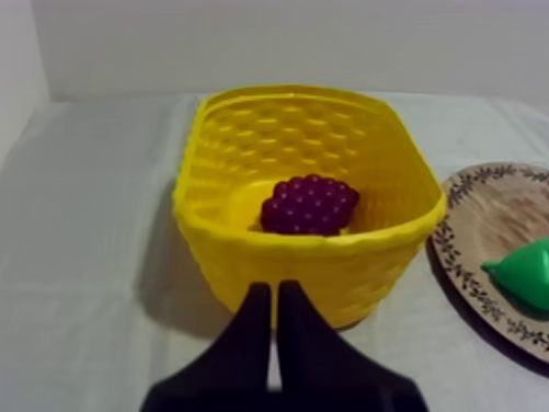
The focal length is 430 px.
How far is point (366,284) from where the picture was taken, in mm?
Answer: Roughly 278 millimeters.
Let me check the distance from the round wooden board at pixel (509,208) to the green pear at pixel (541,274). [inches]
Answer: Roughly 6.5 inches.
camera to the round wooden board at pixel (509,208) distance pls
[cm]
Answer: Roughly 45.6 centimeters.
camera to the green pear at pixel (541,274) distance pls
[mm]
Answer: Roughly 310 millimeters.
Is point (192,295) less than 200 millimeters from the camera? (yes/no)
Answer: No.
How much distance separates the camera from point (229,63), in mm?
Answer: Roughly 654 millimeters.
